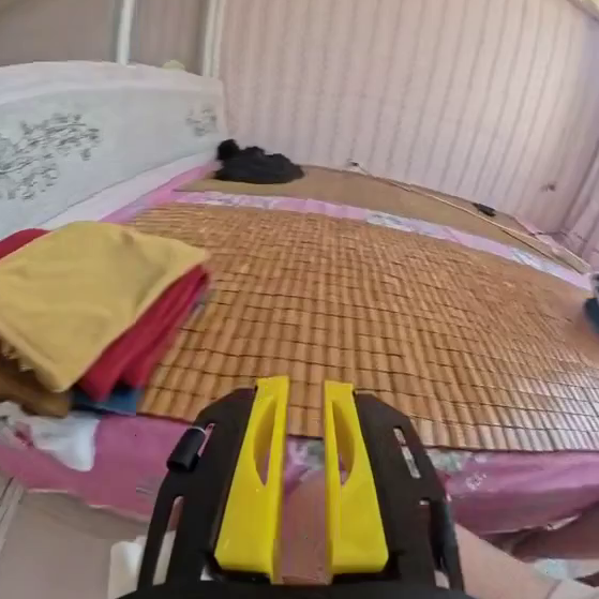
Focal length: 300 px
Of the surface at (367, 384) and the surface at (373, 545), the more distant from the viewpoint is the surface at (367, 384).
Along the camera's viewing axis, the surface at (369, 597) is 3.5 centimetres out.
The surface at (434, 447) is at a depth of 30.3 centimetres.
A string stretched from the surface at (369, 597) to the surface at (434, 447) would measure 32.8 centimetres.
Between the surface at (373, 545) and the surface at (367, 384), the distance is 33.8 centimetres.
